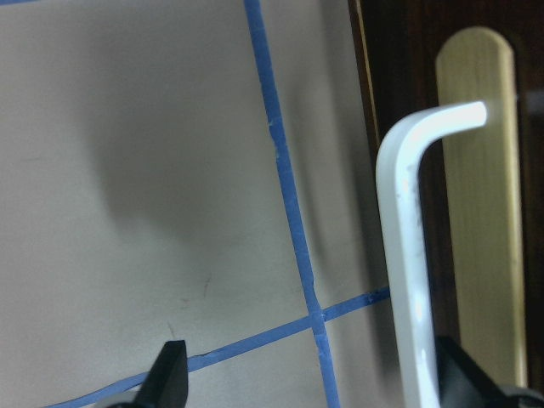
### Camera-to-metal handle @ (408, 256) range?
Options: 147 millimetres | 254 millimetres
147 millimetres

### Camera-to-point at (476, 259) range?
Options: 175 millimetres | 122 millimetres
175 millimetres

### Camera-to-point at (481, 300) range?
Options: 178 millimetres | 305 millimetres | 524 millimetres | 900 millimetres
178 millimetres

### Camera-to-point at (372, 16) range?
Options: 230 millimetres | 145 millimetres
230 millimetres

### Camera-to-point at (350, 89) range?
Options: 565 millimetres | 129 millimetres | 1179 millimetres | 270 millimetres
270 millimetres

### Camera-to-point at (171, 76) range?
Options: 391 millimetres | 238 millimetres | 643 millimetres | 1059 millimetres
238 millimetres

